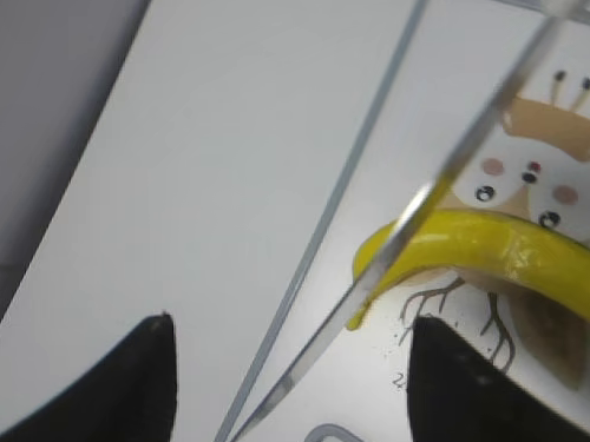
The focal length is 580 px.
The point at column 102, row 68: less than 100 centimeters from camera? yes
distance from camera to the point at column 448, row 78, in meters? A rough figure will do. about 0.38 meters
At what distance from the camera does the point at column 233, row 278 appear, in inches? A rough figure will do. about 17 inches
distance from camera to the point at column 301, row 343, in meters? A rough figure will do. about 0.39 meters
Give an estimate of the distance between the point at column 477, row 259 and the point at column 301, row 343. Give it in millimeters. about 131 millimeters
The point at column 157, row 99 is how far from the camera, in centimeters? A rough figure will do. about 47 centimeters
